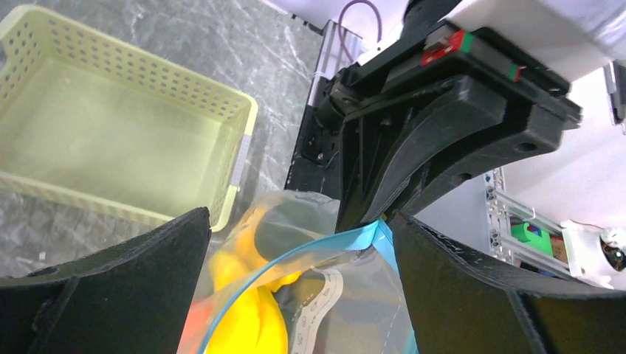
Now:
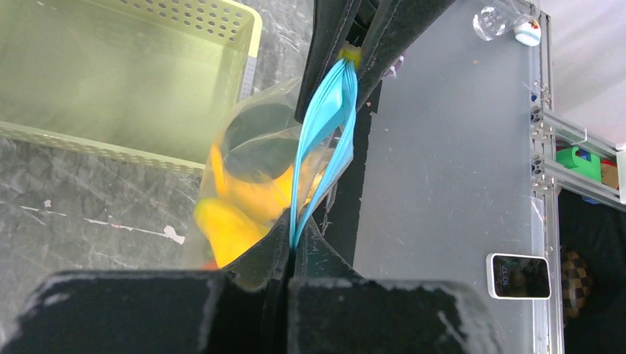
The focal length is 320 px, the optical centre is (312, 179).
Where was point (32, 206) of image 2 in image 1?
[27, 258]
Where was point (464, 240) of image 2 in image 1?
hidden
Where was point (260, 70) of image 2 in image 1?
[251, 145]
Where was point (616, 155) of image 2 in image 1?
[561, 231]
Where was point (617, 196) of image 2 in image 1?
[567, 269]
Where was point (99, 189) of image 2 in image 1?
[94, 244]
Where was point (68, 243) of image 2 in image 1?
hidden
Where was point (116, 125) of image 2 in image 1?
[118, 185]
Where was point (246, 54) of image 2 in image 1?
[241, 132]
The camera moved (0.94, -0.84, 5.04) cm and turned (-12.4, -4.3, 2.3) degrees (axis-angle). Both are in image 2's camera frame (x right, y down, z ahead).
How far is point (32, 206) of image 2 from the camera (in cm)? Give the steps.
Same point in image 1: (27, 258)
Lens distortion: small
Corrected for the turn = (27, 258) rotated by (12.4, 4.3, -2.3) degrees = (77, 195)
Disparity in x = 77 - 32 = 45 px
Pixels from centre = 77 - 312 = -235 px
Depth = (focal length * move right - pixels from centre * move ahead) / disparity = (320 * 0.94 - (-235) * 5.04) / 45 = (300.8 - (-1184.4)) / 45 = 1485.2 / 45 = 33.0 cm
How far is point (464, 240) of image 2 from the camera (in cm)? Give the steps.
Same point in image 1: hidden, so can't triangulate
Depth ≈ 54.7 cm
